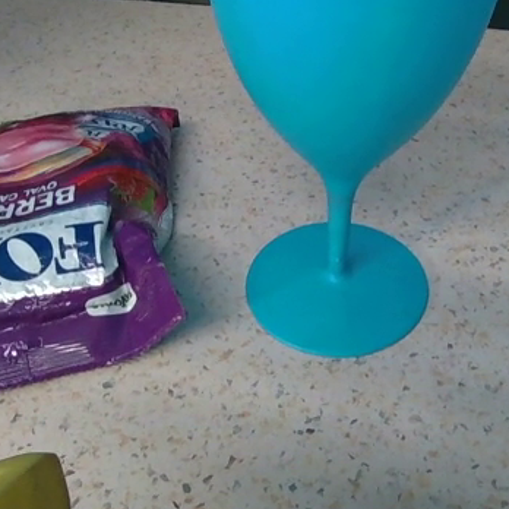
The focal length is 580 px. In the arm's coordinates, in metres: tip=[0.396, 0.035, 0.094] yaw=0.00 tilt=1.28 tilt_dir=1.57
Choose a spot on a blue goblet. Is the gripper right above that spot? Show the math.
Blue goblet: at (347, 60)
Where the gripper would land: below the picture
Offset right in the picture ≈ 0.008 m
Offset up in the picture ≈ 0.087 m
Picture right, in the arm's axes = (cos(yaw), sin(yaw)) = (cos(0.00), sin(0.00)) = (1.000, 0.000)
Picture up, in the arm's axes = (-sin(yaw), cos(yaw)) = (0.000, 1.000)
Move = offset right × picture right + offset up × picture up = 0.008 × (1.000, 0.000) + 0.087 × (0.000, 1.000) = (0.008, 0.087) m
Goal = tip + move = (0.396, 0.035) + (0.008, 0.087) = (0.404, 0.122) m
Distance to move = √(0.008² + 0.087²) = 0.087 m
Lined up (within 0.02 m)? 0.087 ≥ 0.02, so no
